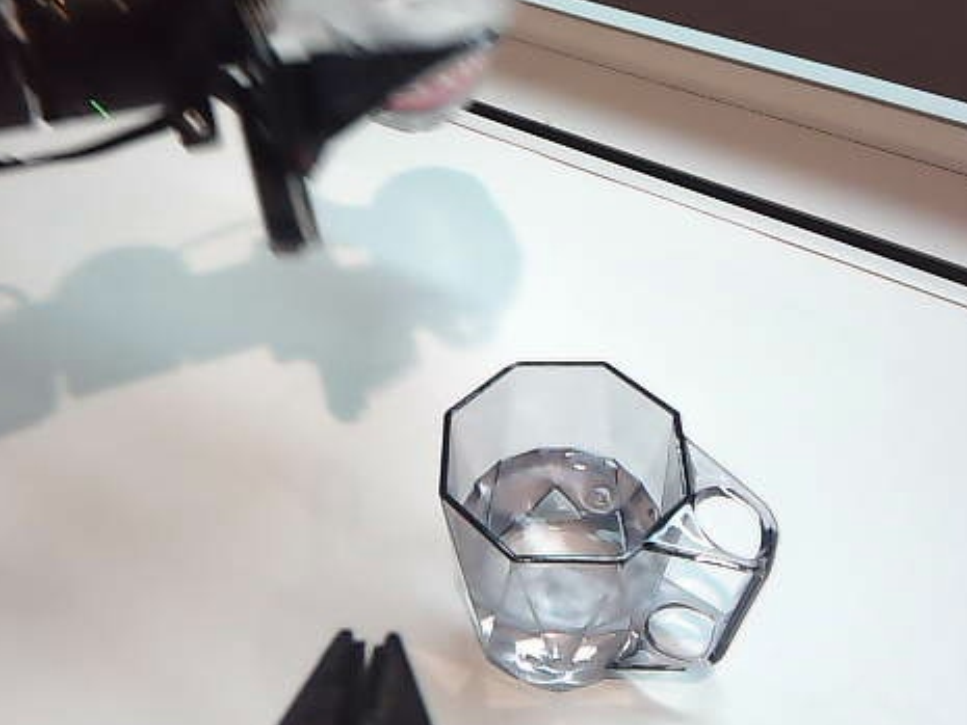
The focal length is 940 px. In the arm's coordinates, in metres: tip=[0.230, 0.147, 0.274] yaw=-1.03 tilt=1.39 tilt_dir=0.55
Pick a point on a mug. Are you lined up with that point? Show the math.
Mug: at (564, 518)
Spot straight below the gripper: below the picture
Gap right in the picture ≈ 0.044 m
Gap up in the picture ≈ 0.174 m
Picture right, in the arm's axes = (cos(yaw), sin(yaw)) = (cos(-1.03), sin(-1.03)) = (0.515, -0.857)
Picture up, in the arm's axes = (-sin(yaw), cos(yaw)) = (0.857, 0.515)
Move = gap right * picture right + gap up * picture up = 0.044 * (0.515, -0.857) + 0.174 * (0.857, 0.515) = (0.172, 0.052) m
Goal = tip + move = (0.230, 0.147) + (0.172, 0.052) = (0.402, 0.199) m
Length of the move = sqrt(0.172^2 + 0.052^2) = 0.180 m
Lined up (within 0.02 m)? 0.180 >= 0.02, so no
